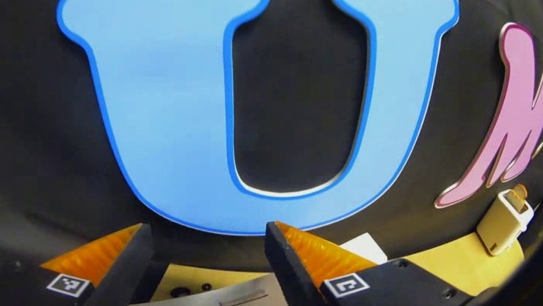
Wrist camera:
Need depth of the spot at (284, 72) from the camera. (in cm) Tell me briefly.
The spot at (284, 72) sits 16.9 centimetres from the camera.
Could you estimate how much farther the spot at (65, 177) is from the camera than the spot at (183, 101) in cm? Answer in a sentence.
The camera's distance to the spot at (65, 177) is greater than its distance to the spot at (183, 101) by 4.0 centimetres.
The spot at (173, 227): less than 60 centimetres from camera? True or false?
true
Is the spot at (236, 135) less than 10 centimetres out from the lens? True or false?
false
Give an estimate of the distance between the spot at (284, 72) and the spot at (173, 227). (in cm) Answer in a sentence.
distance from the spot at (284, 72) to the spot at (173, 227) is roughly 23.3 centimetres
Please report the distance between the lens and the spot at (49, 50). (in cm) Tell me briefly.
The depth of the spot at (49, 50) is 12.5 centimetres.
